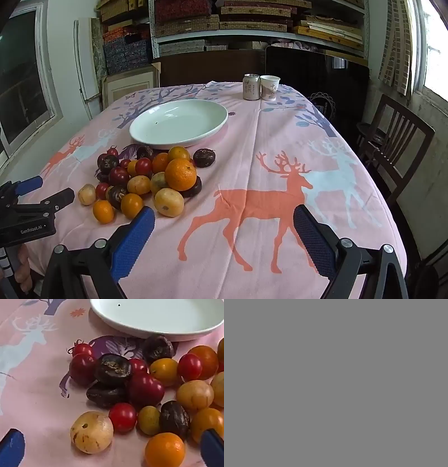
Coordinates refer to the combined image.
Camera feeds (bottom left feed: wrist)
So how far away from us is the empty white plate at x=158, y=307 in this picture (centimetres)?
Roughly 40.4 cm.

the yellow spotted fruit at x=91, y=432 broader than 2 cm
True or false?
True

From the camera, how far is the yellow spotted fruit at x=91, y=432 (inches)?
That's 7.4 in.

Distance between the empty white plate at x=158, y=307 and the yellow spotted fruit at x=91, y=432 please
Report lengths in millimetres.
Around 302 mm.

